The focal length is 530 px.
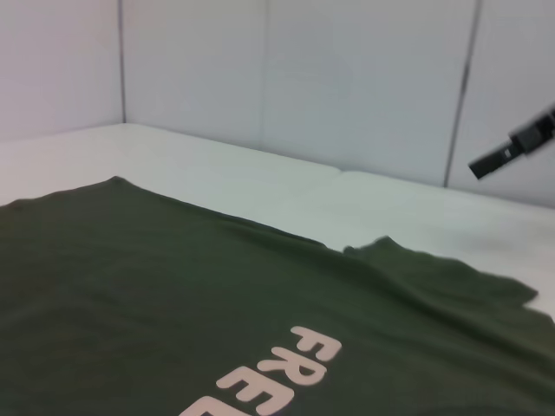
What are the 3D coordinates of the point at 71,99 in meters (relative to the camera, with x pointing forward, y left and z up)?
(1.051, 0.394, 0.221)

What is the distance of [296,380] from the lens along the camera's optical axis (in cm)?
38.6

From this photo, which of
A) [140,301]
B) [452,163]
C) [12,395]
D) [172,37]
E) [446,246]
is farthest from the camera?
[172,37]

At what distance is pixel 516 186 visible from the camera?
0.785 metres

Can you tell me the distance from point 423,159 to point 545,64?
21.3 cm

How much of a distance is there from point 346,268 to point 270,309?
11.0cm

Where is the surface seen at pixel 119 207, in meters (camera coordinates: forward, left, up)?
(0.694, 0.199, 0.004)

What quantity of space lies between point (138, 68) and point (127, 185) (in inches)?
16.65

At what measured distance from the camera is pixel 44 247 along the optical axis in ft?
1.897

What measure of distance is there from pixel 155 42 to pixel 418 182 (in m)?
0.582

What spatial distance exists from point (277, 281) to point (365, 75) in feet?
1.492

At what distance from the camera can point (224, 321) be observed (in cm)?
45.5

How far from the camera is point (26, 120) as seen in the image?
99.6 cm

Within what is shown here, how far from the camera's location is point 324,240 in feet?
2.064

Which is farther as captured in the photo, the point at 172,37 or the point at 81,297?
the point at 172,37

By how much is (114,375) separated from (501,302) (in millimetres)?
348

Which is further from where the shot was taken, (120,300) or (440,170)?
(440,170)

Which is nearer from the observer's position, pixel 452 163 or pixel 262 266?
pixel 262 266

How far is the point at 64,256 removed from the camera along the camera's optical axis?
0.561m

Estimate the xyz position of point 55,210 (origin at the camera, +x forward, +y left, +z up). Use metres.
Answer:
(0.675, 0.273, 0.001)

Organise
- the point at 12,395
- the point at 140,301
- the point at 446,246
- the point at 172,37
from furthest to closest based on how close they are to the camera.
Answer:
the point at 172,37
the point at 446,246
the point at 140,301
the point at 12,395

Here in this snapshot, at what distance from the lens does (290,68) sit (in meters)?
0.915

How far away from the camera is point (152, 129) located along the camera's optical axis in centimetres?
112.2
